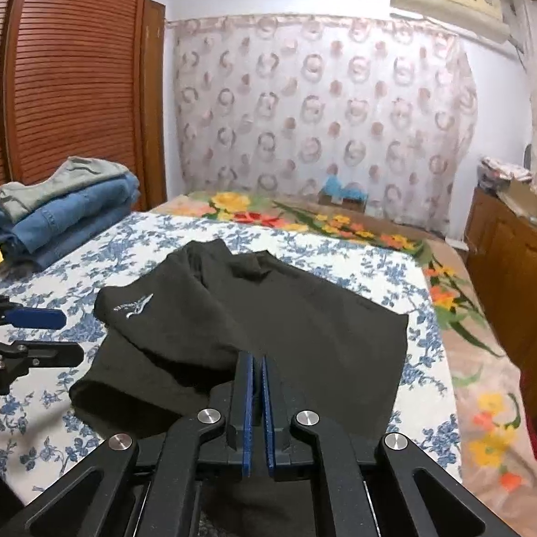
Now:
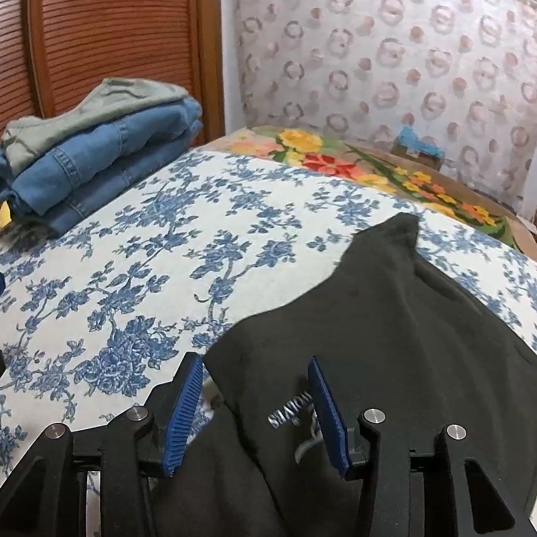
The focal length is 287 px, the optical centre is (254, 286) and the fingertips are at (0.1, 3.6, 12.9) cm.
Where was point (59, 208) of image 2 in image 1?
[43, 249]
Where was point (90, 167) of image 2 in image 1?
[64, 222]
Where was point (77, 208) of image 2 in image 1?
[55, 250]
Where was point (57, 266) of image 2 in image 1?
[43, 286]
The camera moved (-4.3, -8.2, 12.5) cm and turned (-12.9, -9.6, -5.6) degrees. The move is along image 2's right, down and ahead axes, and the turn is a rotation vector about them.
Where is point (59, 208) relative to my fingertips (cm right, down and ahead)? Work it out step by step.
In image 1: (43, 249)
Lens distortion: too large to triangulate
Estimated depth ≈ 24.5 cm
Right of the camera ≈ -20.7 cm
Down from the camera ≈ -8.3 cm
From the fingertips = (right, down, depth) - fingertips = (-20.7, -8.3, 24.5) - (0.1, 3.6, 12.9) = (-20.8, -11.9, 11.6) cm
Between the fingers? no
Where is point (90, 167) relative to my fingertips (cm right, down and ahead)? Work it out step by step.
In image 1: (64, 222)
Lens distortion: too large to triangulate
Estimated depth ≈ 24.5 cm
Right of the camera ≈ -17.1 cm
Down from the camera ≈ -12.4 cm
From the fingertips = (right, down, depth) - fingertips = (-17.1, -12.4, 24.5) - (0.1, 3.6, 12.9) = (-17.2, -16.0, 11.6) cm
Between the fingers? no
